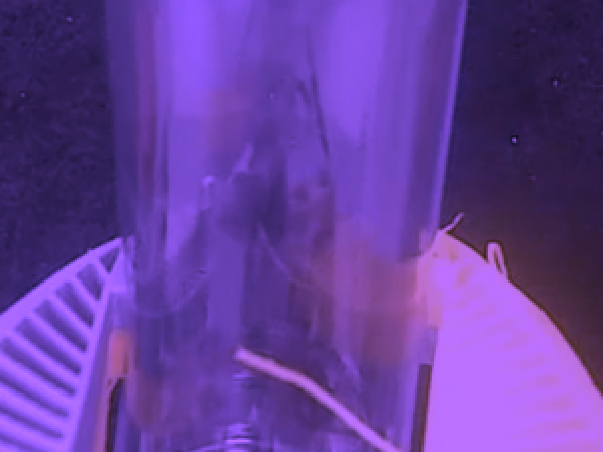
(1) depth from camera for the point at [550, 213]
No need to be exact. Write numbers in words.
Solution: Nineteen centimetres
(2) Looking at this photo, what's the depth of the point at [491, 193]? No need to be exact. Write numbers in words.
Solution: Nineteen centimetres
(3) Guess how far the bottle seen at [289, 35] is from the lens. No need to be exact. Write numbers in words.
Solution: Ten centimetres
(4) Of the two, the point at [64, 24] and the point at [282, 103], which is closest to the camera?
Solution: The point at [282, 103]
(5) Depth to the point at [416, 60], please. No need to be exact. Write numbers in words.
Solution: Eleven centimetres
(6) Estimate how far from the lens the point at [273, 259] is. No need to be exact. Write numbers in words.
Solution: Eleven centimetres
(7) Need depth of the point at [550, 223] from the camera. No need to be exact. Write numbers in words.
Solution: Nineteen centimetres
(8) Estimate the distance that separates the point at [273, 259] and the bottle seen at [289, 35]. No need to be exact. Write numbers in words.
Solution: Three centimetres
